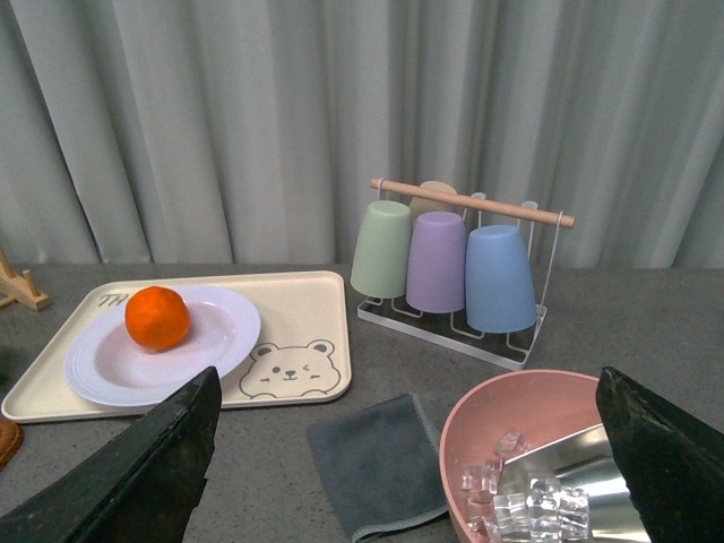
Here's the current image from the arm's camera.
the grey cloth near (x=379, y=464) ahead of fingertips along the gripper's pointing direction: 19.9 cm
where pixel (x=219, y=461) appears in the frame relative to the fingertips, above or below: below
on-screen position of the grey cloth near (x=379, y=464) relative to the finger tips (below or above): below
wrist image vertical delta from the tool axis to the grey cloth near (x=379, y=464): 29.1 cm down
